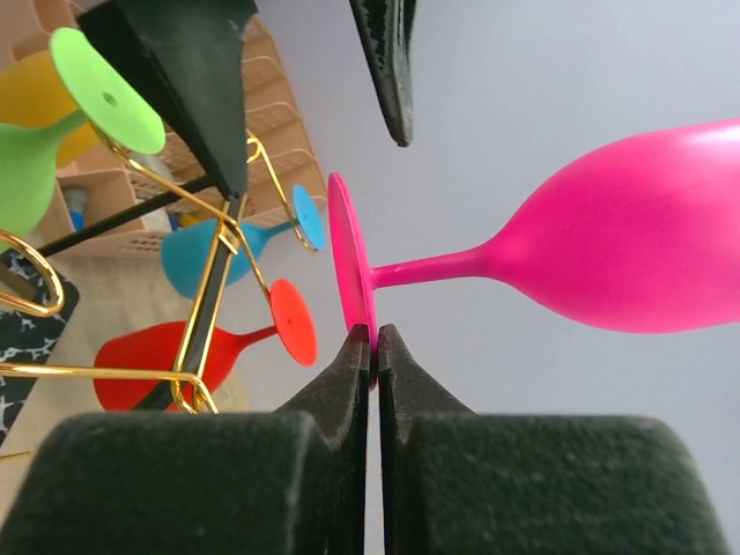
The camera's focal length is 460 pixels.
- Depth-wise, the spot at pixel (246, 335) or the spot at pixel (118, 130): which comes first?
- the spot at pixel (118, 130)
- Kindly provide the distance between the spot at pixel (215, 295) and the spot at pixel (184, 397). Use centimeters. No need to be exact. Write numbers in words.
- eight centimetres
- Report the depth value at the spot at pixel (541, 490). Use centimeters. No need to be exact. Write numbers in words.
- three centimetres
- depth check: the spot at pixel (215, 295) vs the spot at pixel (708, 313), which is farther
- the spot at pixel (215, 295)
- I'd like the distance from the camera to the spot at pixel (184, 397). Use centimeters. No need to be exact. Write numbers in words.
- twenty-four centimetres
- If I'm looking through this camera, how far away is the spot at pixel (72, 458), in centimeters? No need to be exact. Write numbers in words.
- three centimetres
